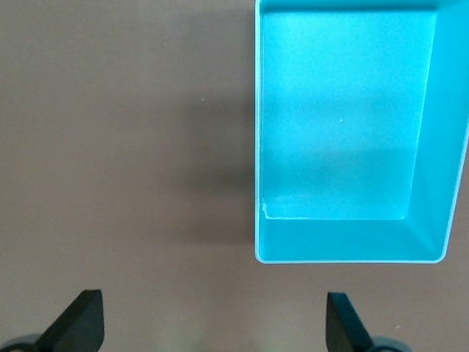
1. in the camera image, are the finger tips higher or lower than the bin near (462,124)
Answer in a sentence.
In the camera image, the finger tips appear lower than the bin near (462,124).
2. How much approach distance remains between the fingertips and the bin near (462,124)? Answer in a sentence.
The fingertips would draw even with the bin near (462,124) after a forward move of 27.0 cm.
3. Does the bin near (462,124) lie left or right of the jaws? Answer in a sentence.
Measured against the claw, the bin near (462,124) lies right.
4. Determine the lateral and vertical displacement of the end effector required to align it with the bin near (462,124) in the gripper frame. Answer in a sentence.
To center the bin near (462,124) on the tool axis, the gripper moves 26.0 cm to the right and 7.4 cm up.
